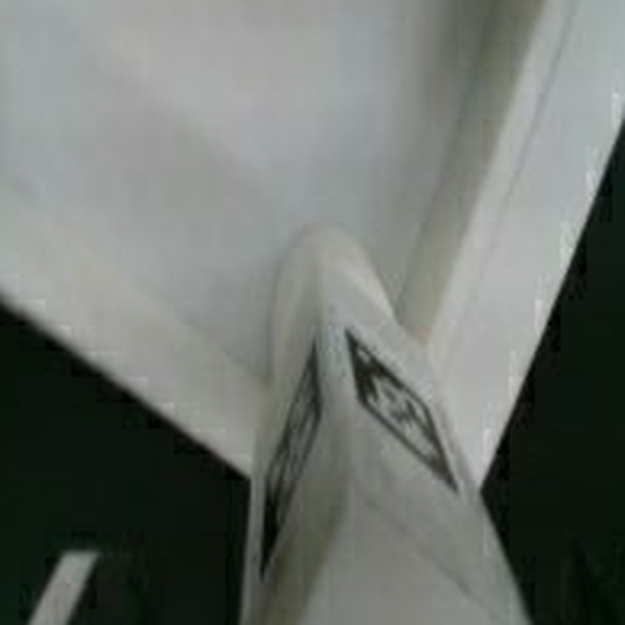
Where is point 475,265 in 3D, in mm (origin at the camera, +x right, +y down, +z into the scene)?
(44, -7, 135)

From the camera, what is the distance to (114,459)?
0.165m

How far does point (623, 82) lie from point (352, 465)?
0.343ft

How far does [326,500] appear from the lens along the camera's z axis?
7.2 centimetres

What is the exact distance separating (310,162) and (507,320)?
0.062 meters

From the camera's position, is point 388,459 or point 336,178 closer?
point 388,459

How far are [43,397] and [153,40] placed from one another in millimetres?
70

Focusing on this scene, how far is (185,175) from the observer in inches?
5.91

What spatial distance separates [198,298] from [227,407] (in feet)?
0.084

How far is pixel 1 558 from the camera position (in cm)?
16.7

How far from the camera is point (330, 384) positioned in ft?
0.280

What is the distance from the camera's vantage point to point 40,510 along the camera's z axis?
16.6cm

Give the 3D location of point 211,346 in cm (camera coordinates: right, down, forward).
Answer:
(-3.1, 0.6, 15.8)

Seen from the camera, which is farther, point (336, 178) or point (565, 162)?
point (336, 178)

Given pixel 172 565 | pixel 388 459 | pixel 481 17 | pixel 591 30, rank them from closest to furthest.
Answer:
1. pixel 388 459
2. pixel 591 30
3. pixel 481 17
4. pixel 172 565

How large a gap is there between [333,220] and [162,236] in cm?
5.1

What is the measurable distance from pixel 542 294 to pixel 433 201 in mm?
37

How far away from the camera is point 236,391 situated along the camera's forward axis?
15.0cm

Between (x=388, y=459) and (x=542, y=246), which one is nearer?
(x=388, y=459)

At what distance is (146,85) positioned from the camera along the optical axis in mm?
145

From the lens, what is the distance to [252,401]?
5.98 inches

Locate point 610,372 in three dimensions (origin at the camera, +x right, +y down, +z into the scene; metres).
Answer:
(0.104, 0.012, 0.175)

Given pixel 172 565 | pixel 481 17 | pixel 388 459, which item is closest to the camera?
pixel 388 459
